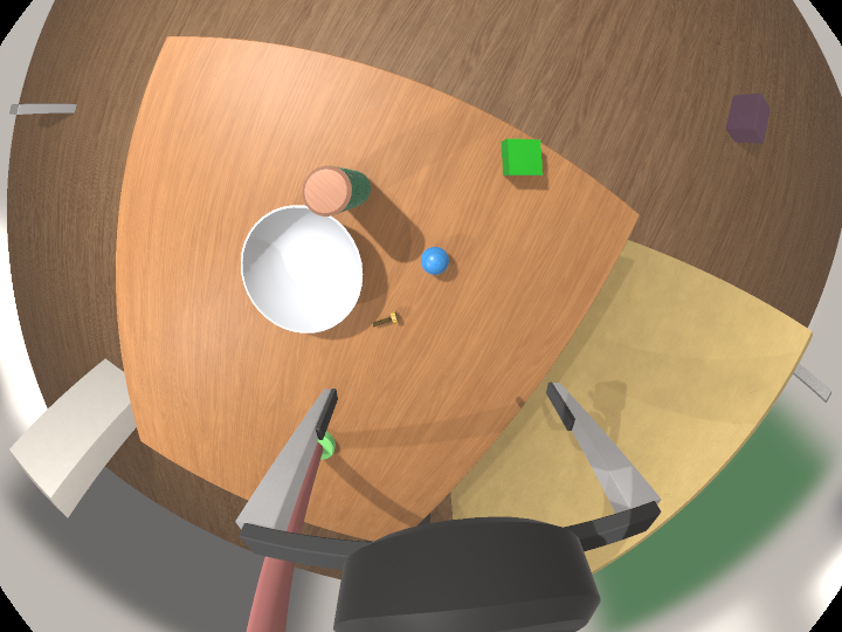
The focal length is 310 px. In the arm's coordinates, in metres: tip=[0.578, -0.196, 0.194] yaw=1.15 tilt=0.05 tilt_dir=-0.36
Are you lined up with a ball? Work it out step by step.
Ball: at (434, 260)
Going straight down, the gripper lands at: (428, 258)
Gap right in the image: about 0.008 m
Gap up in the image: about -0.002 m
Image right, in the arm's axes = (cos(yaw), sin(yaw)) = (cos(1.15), sin(1.15)) = (0.408, 0.913)
Image up, in the arm's axes = (-sin(yaw), cos(yaw)) = (-0.913, 0.408)
Move = gap right * image right + gap up * image up = 0.008 * (0.408, 0.913) + (-0.002) * (-0.913, 0.408) = (0.005, 0.006) m
Target = tip + move = (0.578, -0.196) + (0.005, 0.006) = (0.583, -0.190) m
Length of the move = sqrt(0.005^2 + 0.006^2) = 0.008 m
Lined up (within 0.02 m)? 0.008 < 0.02, so yes
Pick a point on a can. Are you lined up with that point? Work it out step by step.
Can: at (335, 190)
Going straight down, the gripper lands at: (428, 258)
Gap right in the image: about -0.094 m
Gap up in the image: about 0.097 m
Image right, in the arm's axes = (cos(yaw), sin(yaw)) = (cos(1.15), sin(1.15)) = (0.408, 0.913)
Image up, in the arm's axes = (-sin(yaw), cos(yaw)) = (-0.913, 0.408)
Move = gap right * image right + gap up * image up = -0.094 * (0.408, 0.913) + 0.097 * (-0.913, 0.408) = (-0.127, -0.046) m
Target = tip + move = (0.578, -0.196) + (-0.127, -0.046) = (0.451, -0.242) m
Length of the move = sqrt((-0.127)^2 + (-0.046)^2) = 0.135 m
Lined up (within 0.02 m)? 0.135 >= 0.02, so no
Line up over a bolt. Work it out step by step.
Bolt: at (384, 321)
Going straight down, the gripper lands at: (428, 258)
Gap right in the image: about -0.068 m
Gap up in the image: about -0.103 m
Image right, in the arm's axes = (cos(yaw), sin(yaw)) = (cos(1.15), sin(1.15)) = (0.408, 0.913)
Image up, in the arm's axes = (-sin(yaw), cos(yaw)) = (-0.913, 0.408)
Move = gap right * image right + gap up * image up = -0.068 * (0.408, 0.913) + (-0.103) * (-0.913, 0.408) = (0.066, -0.104) m
Target = tip + move = (0.578, -0.196) + (0.066, -0.104) = (0.644, -0.300) m
Length of the move = sqrt(0.066^2 + (-0.104)^2) = 0.123 m
Lined up before the move (within 0.02 m)? 0.123 >= 0.02, so no
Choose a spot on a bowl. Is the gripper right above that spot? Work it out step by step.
Bowl: at (301, 269)
Going straight down, the gripper lands at: (428, 258)
Gap right in the image: about -0.194 m
Gap up in the image: about -0.018 m
Image right, in the arm's axes = (cos(yaw), sin(yaw)) = (cos(1.15), sin(1.15)) = (0.408, 0.913)
Image up, in the arm's axes = (-sin(yaw), cos(yaw)) = (-0.913, 0.408)
Move = gap right * image right + gap up * image up = -0.194 * (0.408, 0.913) + (-0.018) * (-0.913, 0.408) = (-0.063, -0.184) m
Target = tip + move = (0.578, -0.196) + (-0.063, -0.184) = (0.515, -0.380) m
Length of the move = sqrt((-0.063)^2 + (-0.184)^2) = 0.194 m
Lined up (within 0.02 m)? 0.194 >= 0.02, so no
